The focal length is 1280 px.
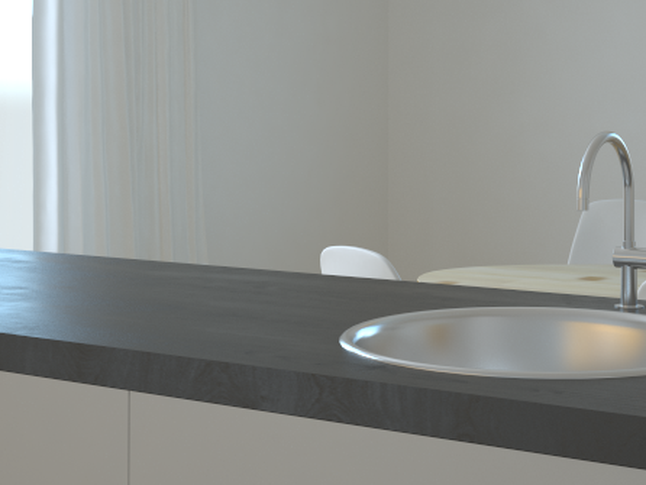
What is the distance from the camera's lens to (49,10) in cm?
405

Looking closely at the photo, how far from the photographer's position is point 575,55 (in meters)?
5.25

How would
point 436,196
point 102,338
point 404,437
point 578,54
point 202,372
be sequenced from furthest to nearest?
1. point 436,196
2. point 578,54
3. point 102,338
4. point 202,372
5. point 404,437

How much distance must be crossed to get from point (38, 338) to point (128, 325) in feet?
0.37

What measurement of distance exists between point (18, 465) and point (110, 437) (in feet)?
0.47

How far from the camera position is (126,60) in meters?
4.28

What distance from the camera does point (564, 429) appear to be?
1039 mm

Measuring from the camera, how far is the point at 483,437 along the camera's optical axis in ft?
3.55

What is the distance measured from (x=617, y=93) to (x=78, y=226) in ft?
7.51

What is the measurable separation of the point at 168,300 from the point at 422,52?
4179mm

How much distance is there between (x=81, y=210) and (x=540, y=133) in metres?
2.12

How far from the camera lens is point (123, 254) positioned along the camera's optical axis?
4287mm

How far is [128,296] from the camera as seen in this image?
169 centimetres

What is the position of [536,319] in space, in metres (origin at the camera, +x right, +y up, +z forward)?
(0.25, -0.09, 1.52)

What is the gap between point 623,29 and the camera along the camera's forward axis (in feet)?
16.8

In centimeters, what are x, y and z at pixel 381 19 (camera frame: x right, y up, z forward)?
(26, 100, 572)

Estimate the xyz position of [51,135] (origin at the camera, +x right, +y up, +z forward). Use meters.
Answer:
(-0.85, 0.34, 4.08)

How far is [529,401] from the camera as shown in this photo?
1.05 m

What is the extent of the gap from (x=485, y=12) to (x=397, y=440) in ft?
14.9

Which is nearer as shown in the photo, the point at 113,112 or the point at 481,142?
the point at 113,112

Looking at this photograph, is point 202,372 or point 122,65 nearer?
point 202,372

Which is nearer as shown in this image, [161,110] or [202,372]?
[202,372]

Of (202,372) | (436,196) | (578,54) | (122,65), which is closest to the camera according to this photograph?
(202,372)
